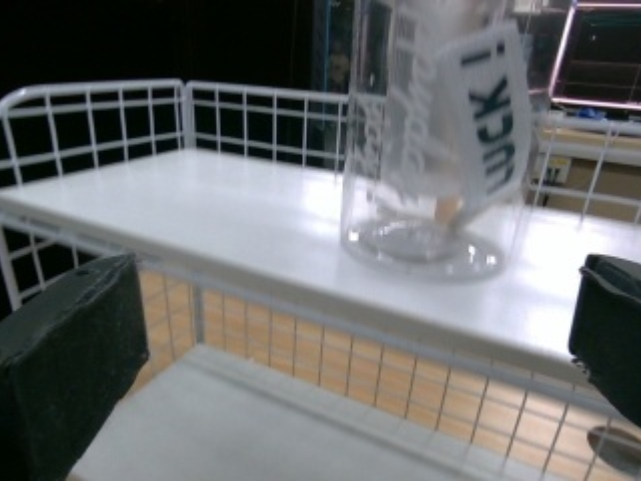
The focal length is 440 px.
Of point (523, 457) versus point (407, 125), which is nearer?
point (407, 125)

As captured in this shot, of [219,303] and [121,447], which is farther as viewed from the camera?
[219,303]

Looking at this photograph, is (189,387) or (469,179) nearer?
(469,179)

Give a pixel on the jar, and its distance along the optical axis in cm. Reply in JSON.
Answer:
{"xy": [431, 151], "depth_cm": 17.3}

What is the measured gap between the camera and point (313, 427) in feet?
1.100

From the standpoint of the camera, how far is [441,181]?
0.580ft

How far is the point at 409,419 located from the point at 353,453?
0.064 m

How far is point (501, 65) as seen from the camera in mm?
160

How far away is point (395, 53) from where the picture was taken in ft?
0.549

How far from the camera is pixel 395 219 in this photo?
189 mm

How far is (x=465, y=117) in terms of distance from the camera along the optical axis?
6.54 inches

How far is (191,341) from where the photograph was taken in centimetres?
44.9

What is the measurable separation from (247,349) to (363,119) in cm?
31.4

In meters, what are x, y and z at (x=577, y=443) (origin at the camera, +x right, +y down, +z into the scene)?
(0.203, 0.160, 0.341)

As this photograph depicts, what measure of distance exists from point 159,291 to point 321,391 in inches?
10.46

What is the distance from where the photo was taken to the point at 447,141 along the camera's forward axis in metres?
0.171

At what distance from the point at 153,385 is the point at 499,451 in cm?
28.5

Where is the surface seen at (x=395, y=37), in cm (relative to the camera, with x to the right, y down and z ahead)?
(2.9, -7.7, 16.5)
